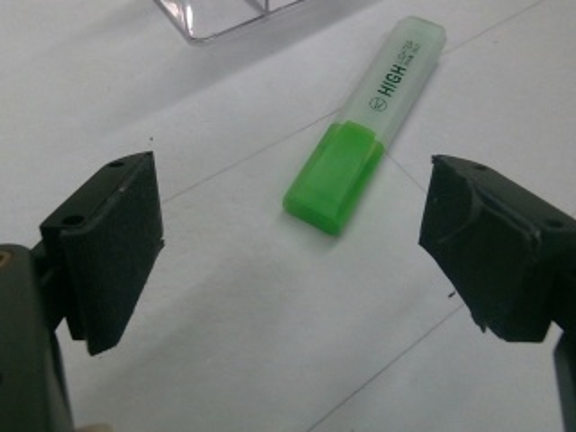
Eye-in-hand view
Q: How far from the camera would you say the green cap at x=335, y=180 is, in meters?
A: 0.146 meters
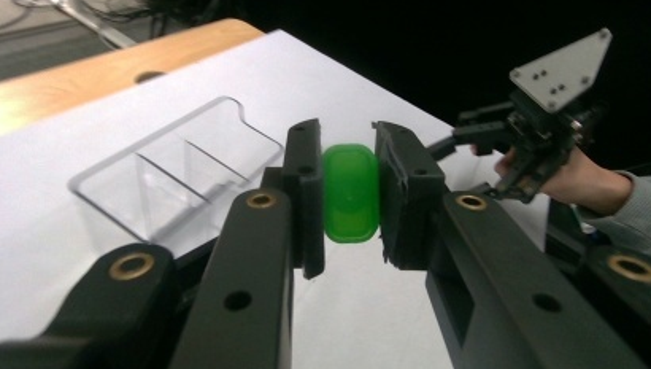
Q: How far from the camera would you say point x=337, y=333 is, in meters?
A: 0.271 meters
